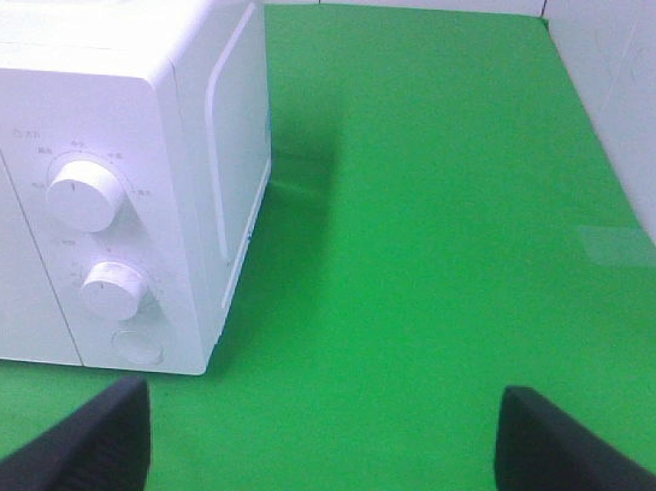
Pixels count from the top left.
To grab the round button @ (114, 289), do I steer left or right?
Left.
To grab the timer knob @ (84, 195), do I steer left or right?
Left.
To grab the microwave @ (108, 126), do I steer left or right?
Left.
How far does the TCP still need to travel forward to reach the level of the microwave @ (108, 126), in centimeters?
About 21.1 cm.
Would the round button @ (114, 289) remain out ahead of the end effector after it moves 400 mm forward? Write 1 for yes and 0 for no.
0
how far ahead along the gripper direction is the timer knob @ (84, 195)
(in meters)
About 0.210 m.
